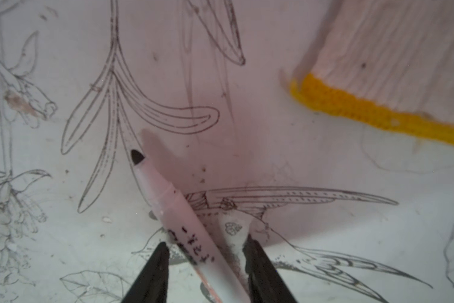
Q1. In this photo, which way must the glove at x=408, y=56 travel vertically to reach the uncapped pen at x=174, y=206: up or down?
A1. down

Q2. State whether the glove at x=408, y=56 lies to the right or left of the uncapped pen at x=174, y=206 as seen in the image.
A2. right

